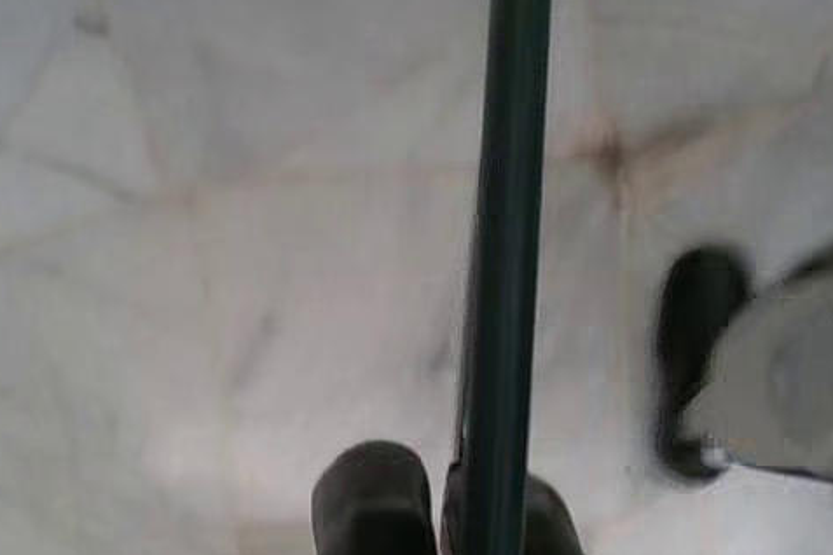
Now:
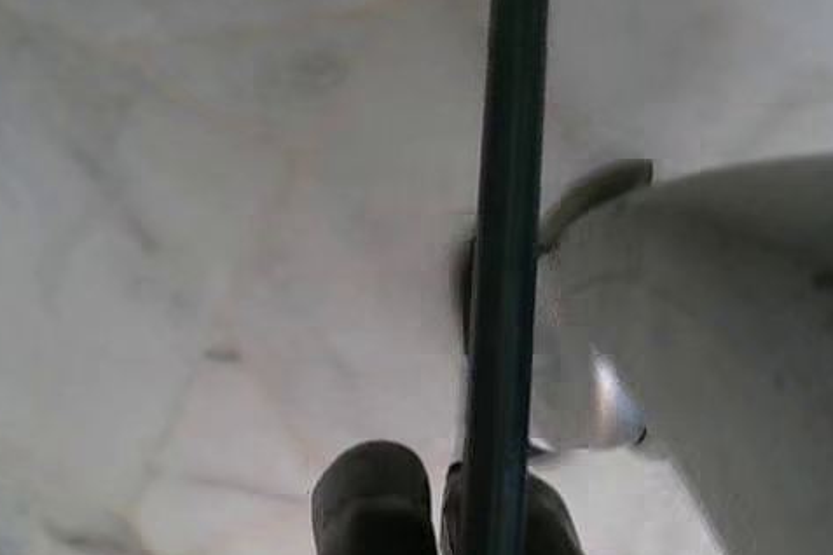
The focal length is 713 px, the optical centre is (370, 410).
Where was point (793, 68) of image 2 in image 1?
out of view
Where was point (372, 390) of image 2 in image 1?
[231, 91]
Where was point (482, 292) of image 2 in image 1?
on the gripper
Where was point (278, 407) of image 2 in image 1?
[136, 94]
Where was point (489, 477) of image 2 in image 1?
on the gripper
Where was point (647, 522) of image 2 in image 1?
hidden
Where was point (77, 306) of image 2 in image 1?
out of view
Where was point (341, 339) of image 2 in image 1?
[211, 30]
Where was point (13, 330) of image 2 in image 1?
out of view
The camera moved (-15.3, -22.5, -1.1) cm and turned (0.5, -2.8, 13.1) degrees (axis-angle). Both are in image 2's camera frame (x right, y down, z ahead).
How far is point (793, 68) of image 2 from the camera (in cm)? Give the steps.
Match in image 1: out of view, so can't triangulate
Estimated depth: about 52.8 cm
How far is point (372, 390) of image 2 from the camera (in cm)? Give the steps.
Match in image 1: (231, 91)
Lens distortion: small
Without the rotation = (231, 91) rotated by (-0.5, 2.8, -13.1) degrees = (200, 137)
Disparity in y = 137 - 390 = -253 px
Pixels from centre = 137 - 410 = -273 px
Depth = (focal length * move down - pixels from centre * move ahead) / disparity = (713 * (-22.5) - (-273) * (-1.1)) / (-253) = (-16042.5 - 300.3) / (-253) = -16342.8 / (-253) = 64.6 cm
